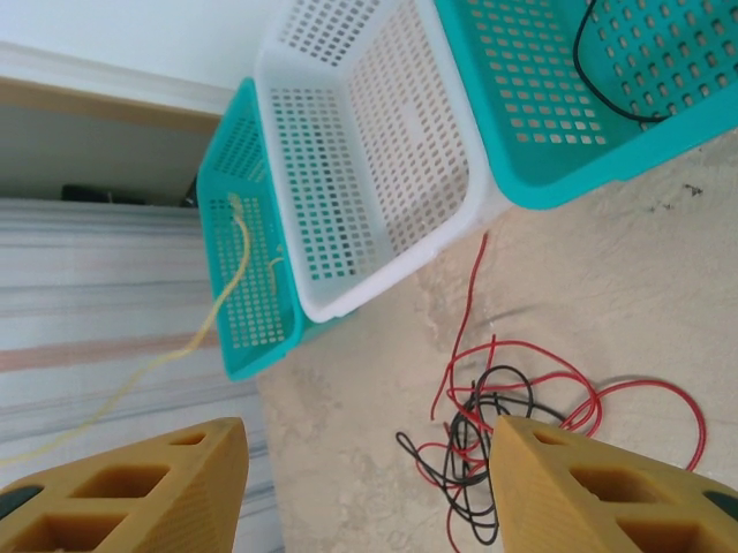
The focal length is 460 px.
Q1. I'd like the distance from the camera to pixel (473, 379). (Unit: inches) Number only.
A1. 16.6

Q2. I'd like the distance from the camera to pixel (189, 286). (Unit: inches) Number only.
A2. 35.6

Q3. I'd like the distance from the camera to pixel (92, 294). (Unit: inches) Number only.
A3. 31.6

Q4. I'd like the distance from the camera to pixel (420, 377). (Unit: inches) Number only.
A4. 19.0

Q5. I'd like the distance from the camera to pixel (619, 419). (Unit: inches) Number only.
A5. 12.4

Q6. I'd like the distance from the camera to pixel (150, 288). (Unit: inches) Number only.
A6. 33.9

